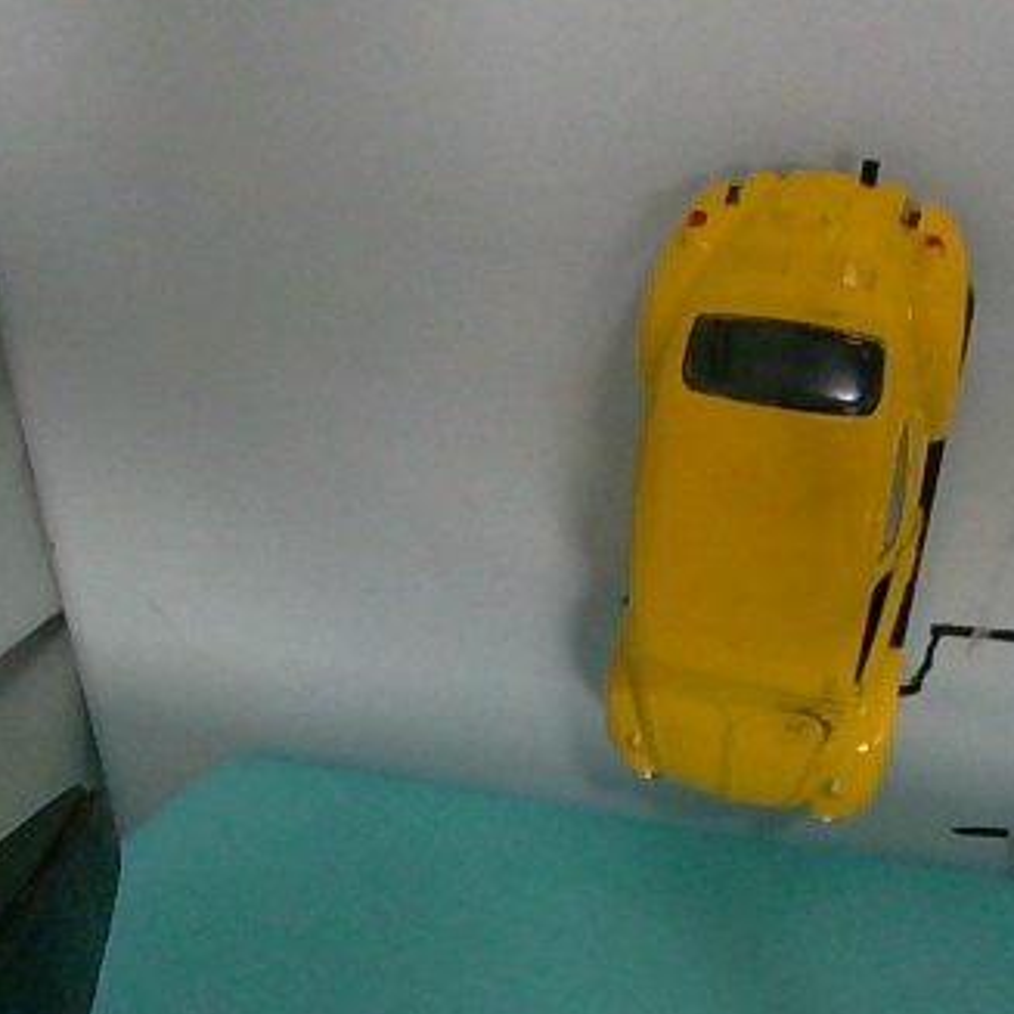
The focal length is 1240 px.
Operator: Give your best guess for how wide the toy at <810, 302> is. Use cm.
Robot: approx. 4.3 cm
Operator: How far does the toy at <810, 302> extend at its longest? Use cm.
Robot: approx. 10.1 cm
